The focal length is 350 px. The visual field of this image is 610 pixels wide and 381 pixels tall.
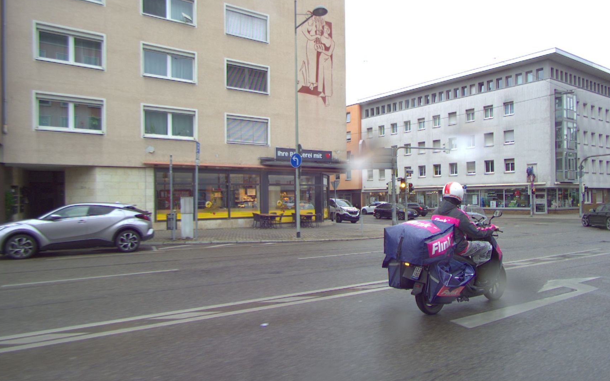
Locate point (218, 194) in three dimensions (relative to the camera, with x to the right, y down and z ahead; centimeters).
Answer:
(-596, 28, 2403)

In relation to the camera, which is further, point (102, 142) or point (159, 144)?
point (159, 144)

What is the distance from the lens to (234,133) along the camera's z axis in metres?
18.9

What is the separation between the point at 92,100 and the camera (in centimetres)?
1555

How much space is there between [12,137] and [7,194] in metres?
2.34

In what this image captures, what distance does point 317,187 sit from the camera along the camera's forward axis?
848 inches

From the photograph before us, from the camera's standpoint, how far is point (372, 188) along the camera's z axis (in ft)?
165

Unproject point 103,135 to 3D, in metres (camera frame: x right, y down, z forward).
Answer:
(-9.03, -2.37, 15.63)

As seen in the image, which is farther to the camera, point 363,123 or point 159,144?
point 363,123

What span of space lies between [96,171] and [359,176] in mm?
40257

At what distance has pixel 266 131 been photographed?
1980cm

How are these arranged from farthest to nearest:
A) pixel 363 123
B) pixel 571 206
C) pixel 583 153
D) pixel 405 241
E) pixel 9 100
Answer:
pixel 363 123 → pixel 571 206 → pixel 583 153 → pixel 9 100 → pixel 405 241

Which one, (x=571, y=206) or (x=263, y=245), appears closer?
(x=263, y=245)

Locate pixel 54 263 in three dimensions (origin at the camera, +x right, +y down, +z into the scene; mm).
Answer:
(-6053, 1698, 8407)

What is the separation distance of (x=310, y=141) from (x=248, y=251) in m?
12.4

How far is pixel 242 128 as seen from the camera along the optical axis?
62.8ft

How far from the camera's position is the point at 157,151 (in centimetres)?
1680

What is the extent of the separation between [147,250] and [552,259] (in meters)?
11.1

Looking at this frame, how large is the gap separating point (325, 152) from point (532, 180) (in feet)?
87.7

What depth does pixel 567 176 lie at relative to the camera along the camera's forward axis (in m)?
36.1

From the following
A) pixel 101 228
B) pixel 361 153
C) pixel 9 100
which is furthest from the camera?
pixel 361 153

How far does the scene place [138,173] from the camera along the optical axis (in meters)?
16.4

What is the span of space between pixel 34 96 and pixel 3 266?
370 inches
